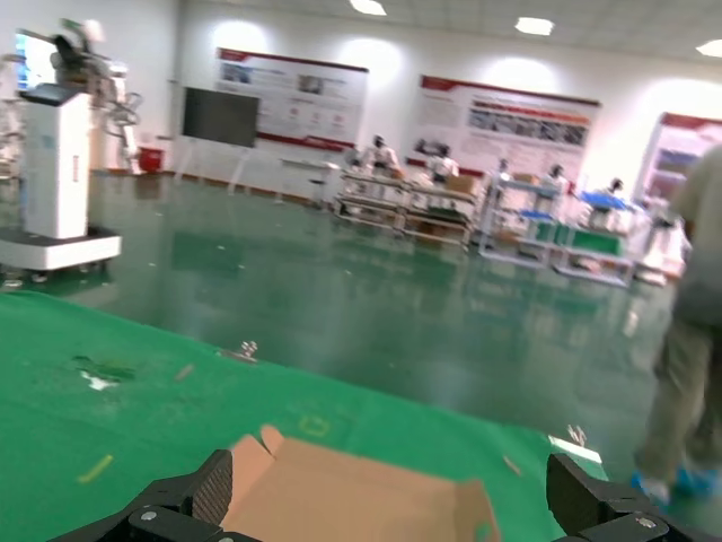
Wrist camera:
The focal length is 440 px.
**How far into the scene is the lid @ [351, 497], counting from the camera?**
50.2 cm.

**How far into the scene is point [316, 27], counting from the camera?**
617.2 cm.

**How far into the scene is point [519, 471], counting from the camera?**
61.7 cm.

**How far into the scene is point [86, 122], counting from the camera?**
260.9 cm.

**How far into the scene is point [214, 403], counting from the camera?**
64.5 cm.

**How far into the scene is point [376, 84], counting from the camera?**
613.4 cm.

